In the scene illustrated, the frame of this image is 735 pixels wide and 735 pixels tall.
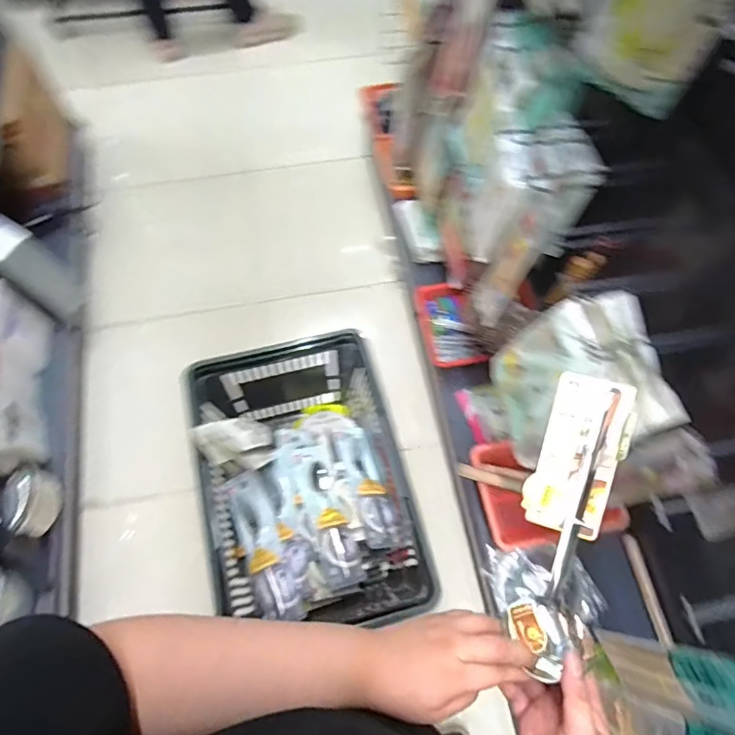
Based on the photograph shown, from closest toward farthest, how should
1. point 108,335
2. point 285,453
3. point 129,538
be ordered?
point 285,453 → point 129,538 → point 108,335

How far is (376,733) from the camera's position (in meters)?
0.36

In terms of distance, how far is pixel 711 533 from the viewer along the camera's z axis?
3.078 feet

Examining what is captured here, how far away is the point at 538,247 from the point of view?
0.90 metres

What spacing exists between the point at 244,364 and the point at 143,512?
3.498ft

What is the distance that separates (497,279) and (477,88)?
392 millimetres

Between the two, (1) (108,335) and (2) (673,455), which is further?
(1) (108,335)

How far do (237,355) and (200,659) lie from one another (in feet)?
1.80

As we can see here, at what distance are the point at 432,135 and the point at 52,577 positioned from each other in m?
1.46

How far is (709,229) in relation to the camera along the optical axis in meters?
1.08

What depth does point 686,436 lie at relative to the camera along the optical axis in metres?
0.67

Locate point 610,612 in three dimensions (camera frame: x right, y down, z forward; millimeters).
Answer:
(609, 614, 1229)

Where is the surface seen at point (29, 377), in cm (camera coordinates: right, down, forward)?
(-94.5, 2.9, 137.0)

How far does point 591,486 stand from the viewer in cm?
46.1

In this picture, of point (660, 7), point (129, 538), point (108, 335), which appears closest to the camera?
point (660, 7)

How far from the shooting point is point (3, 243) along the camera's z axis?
1.32m

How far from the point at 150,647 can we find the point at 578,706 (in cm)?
34.1

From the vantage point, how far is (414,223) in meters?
1.60

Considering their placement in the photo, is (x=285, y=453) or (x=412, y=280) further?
(x=412, y=280)

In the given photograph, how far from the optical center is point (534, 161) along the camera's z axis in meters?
0.90

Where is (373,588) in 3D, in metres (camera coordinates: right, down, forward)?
(0.011, 0.420, 0.932)

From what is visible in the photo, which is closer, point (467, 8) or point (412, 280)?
point (467, 8)

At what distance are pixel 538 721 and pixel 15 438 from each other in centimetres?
133.8
